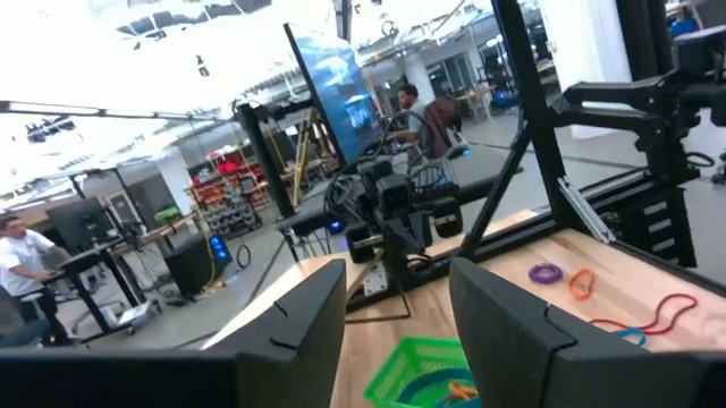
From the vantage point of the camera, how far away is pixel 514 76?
0.710 meters

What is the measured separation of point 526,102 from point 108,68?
5420mm

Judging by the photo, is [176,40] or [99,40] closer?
[99,40]

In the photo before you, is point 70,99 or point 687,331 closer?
point 687,331

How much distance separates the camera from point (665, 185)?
737 millimetres

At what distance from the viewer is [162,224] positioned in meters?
4.914

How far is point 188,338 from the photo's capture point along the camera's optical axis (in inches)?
125.54

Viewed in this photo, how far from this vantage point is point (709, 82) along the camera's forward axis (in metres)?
0.627

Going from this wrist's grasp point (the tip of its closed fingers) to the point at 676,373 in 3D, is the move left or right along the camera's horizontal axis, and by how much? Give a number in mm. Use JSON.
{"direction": "right", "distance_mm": 22}

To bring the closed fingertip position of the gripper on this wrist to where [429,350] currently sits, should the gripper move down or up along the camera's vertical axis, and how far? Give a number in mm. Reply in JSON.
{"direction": "down", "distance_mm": 173}

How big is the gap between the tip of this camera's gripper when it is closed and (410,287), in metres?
0.681

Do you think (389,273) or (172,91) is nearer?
(389,273)

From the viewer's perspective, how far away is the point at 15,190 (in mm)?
4622

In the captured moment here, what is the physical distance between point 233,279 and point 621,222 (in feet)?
13.928

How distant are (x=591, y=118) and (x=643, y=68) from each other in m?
3.518

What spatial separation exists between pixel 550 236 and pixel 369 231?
0.405 m

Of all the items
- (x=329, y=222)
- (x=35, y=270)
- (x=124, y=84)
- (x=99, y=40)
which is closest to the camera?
(x=329, y=222)

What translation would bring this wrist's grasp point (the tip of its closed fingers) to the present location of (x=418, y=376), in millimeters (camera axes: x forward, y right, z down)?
(376, 59, 206)

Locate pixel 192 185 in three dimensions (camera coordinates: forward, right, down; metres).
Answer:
(5.202, -2.472, -0.317)

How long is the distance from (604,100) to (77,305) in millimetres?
5485

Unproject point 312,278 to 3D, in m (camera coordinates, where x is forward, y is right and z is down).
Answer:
(0.089, -0.013, 0.017)

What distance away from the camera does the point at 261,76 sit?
4995 mm

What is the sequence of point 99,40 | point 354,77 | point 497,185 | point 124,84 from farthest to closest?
point 124,84 > point 99,40 > point 354,77 > point 497,185

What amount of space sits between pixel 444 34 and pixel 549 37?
1672 mm

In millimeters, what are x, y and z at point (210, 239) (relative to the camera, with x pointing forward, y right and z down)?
(4537, -1929, 398)

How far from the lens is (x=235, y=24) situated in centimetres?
484.1

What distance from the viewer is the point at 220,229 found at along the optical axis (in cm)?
524.2
